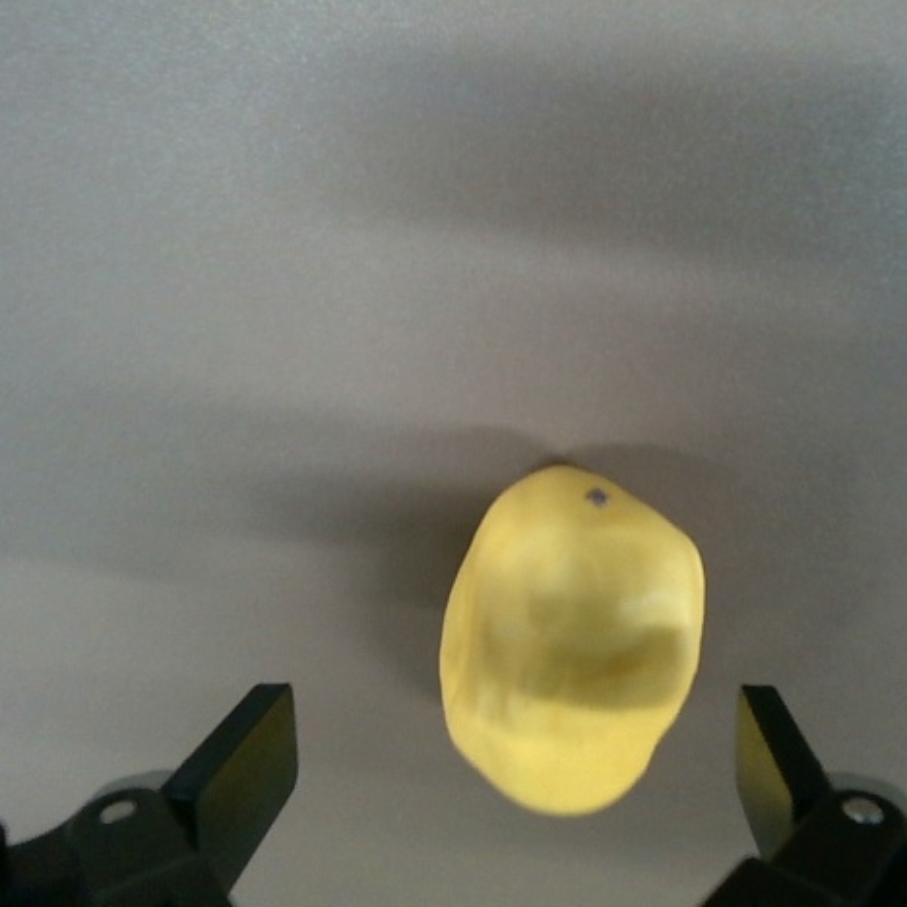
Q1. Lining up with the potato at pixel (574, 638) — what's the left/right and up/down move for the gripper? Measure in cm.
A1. 1.2 cm to the right / 2.6 cm up

